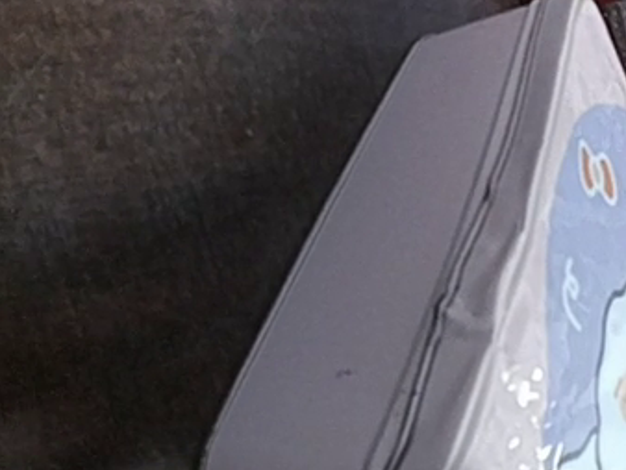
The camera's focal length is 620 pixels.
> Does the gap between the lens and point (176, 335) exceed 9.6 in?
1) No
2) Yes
1) No
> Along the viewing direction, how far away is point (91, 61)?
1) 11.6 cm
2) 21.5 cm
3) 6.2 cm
1) 11.6 cm
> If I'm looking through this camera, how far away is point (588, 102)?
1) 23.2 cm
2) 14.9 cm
2) 14.9 cm
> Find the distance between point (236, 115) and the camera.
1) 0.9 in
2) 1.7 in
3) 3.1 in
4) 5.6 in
4) 5.6 in
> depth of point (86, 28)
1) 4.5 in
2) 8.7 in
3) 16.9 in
1) 4.5 in
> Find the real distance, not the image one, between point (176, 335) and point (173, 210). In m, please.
0.026 m
